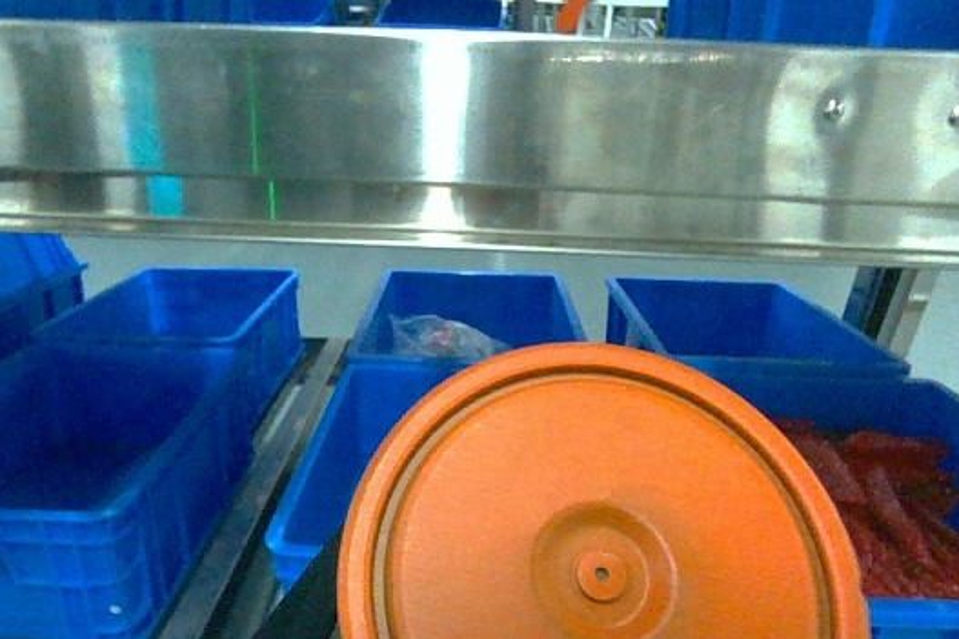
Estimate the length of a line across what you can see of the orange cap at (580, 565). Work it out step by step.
True span ~ 4.7 cm
Edge pixels: (341, 565), (856, 565)
Apparent span = 856 - 341 = 515 px
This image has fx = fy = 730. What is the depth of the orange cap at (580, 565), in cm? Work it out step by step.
Distance from the camera = focal length * true span / apparent span = 730 * 4.7 / 515 = 6.7 cm
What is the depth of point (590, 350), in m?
0.069
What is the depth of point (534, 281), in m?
1.388
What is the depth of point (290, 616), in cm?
6.8
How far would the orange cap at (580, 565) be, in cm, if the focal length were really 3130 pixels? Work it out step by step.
Distance from the camera = focal length * true span / apparent span = 3130 * 4.7 / 515 = 28.6 cm
